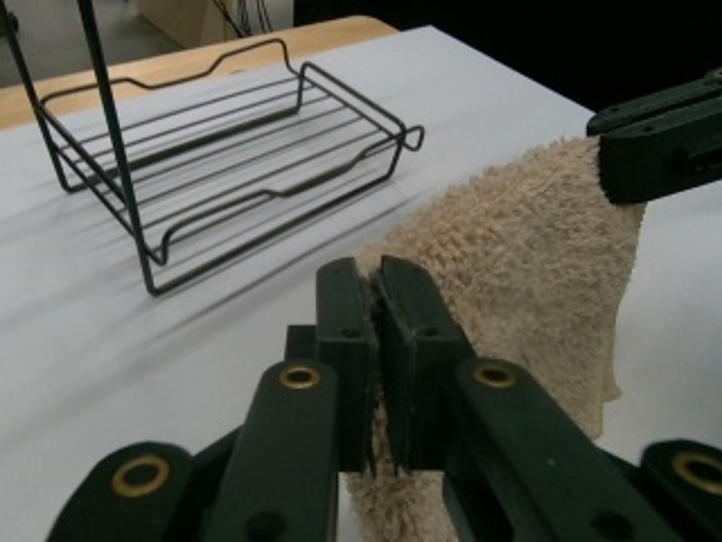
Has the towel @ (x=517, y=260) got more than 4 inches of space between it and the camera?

Yes

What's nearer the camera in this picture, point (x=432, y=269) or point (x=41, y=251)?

Point (x=432, y=269)

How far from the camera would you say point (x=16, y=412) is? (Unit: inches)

7.9 inches

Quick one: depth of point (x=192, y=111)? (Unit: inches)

15.2 inches

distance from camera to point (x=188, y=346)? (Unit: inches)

9.5 inches

